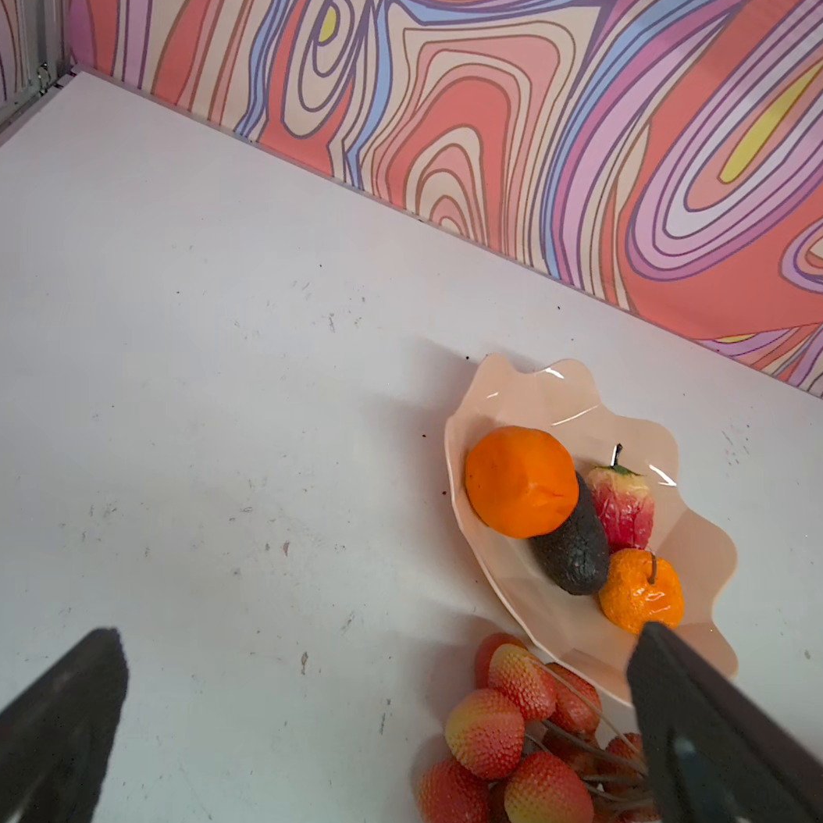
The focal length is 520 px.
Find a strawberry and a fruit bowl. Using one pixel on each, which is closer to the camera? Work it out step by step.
Strawberry: at (450, 792), depth ≈ 26.9 cm
Fruit bowl: at (549, 398), depth ≈ 46.7 cm
Depths: 26.9 < 46.7
Closer to the camera: strawberry
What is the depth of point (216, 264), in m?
0.464
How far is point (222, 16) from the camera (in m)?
0.540
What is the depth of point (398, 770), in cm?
29.6
